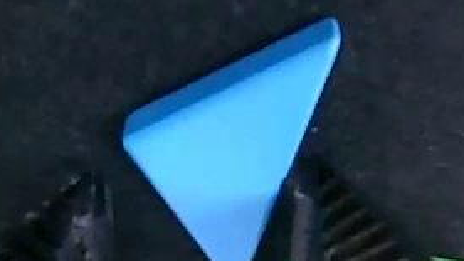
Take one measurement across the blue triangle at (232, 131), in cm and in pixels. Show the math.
Actual span ~ 2.2 cm
Opposite edges: (159, 101), (292, 157)
Span in pixels = sqrt((292 - 159)**2 + (157 - 101)**2) = 144 px
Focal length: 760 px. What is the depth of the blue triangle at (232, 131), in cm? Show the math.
Depth = focal length * actual span / span in pixels = 760 * 2.2 / 144 = 11.6 cm
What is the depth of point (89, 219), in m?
0.12
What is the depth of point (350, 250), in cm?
10.3
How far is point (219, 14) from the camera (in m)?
0.11
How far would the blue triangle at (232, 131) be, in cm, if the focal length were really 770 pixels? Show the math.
Depth = focal length * actual span / span in pixels = 770 * 2.2 / 144 = 11.8 cm
